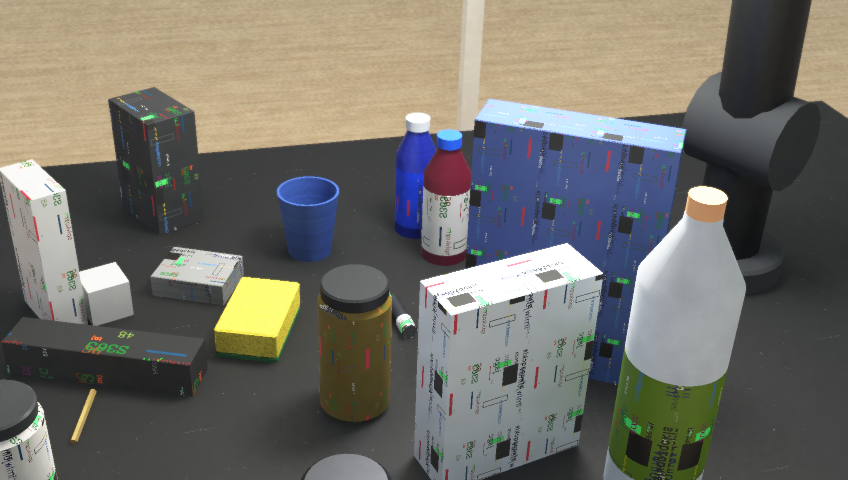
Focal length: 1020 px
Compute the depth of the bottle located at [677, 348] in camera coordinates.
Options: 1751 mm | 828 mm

828 mm

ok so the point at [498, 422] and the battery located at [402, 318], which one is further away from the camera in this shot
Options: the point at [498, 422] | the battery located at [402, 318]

the battery located at [402, 318]

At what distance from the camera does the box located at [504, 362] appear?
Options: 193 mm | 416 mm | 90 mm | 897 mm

897 mm

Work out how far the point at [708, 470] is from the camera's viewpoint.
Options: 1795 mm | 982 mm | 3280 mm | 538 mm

982 mm

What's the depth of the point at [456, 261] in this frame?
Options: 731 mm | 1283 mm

1283 mm

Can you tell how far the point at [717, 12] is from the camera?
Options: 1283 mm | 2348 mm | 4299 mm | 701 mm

4299 mm

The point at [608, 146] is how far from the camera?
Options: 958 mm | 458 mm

958 mm

